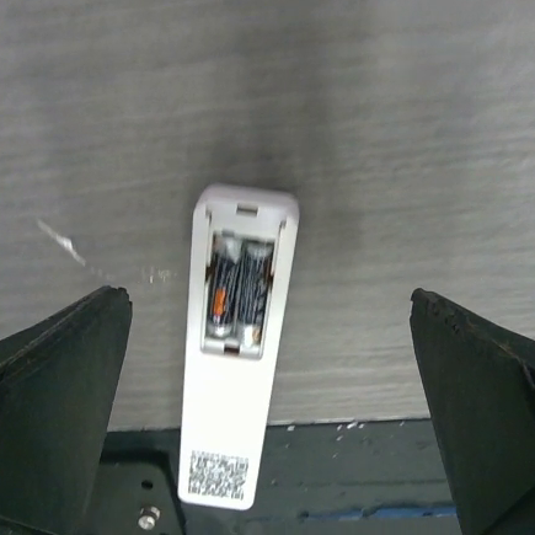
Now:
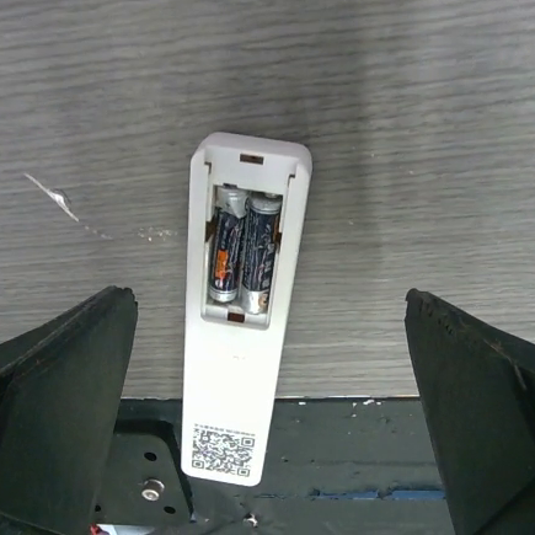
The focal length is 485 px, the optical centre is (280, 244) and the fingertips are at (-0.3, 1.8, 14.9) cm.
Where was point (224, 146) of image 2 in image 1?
[223, 199]
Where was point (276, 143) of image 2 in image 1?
[268, 192]
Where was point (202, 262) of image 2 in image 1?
[201, 300]
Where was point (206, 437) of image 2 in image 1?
[202, 463]
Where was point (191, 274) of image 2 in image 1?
[191, 310]
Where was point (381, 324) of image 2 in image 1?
[363, 352]
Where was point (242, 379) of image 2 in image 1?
[237, 406]
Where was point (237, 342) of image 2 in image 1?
[232, 371]
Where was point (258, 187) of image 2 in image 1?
[253, 235]
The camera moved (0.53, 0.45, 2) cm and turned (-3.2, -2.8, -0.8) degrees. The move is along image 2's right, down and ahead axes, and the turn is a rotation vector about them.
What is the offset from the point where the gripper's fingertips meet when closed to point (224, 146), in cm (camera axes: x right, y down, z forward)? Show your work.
Match in image 1: (223, 199)
Lens distortion: small
Without the rotation = (223, 199) rotated by (3.2, 2.8, 0.8) degrees = (247, 171)
Shift in y = 171 - 146 = 25 px
Pixels from centre = 171 - 244 = -73 px
Depth = (focal length * move down - pixels from centre * move ahead) / shift = (485 * 0.45 - (-73) * 2) / 25 = (218.25 - (-146)) / 25 = 364.25 / 25 = 14.6 cm
Right of the camera = (x - centre x) * depth / focal length = (224 - 280) * 14.6 / 485 = -1.7 cm
Down from the camera = (y - centre y) * depth / focal length = (146 - 244) * 14.6 / 485 = -3.0 cm
Offset = (right, down, depth) - fingertips = (-1.7, -3.0, 14.6) - (-0.3, 1.8, 14.9) = (-1.4, -4.8, -0.3) cm
Is that point where the fingertips would close? no
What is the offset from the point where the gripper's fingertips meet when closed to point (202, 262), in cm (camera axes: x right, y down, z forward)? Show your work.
Match in image 1: (201, 300)
Lens distortion: small
Without the rotation = (201, 300) rotated by (3.2, 2.8, 0.8) degrees = (225, 271)
Shift in x = 225 - 202 = 23 px
Pixels from centre = 225 - 280 = -55 px
Depth = (focal length * move right - pixels from centre * move ahead) / shift = (485 * 0.53 - (-55) * 2) / 23 = (257.05 - (-110)) / 23 = 367.05 / 23 = 16.0 cm
Right of the camera = (x - centre x) * depth / focal length = (202 - 280) * 16.0 / 485 = -2.6 cm
Down from the camera = (y - centre y) * depth / focal length = (262 - 244) * 16.0 / 485 = 0.6 cm
Offset = (right, down, depth) - fingertips = (-2.6, 0.6, 16.0) - (-0.3, 1.8, 14.9) = (-2.3, -1.2, 1.1) cm
Is that point where the fingertips would close? no
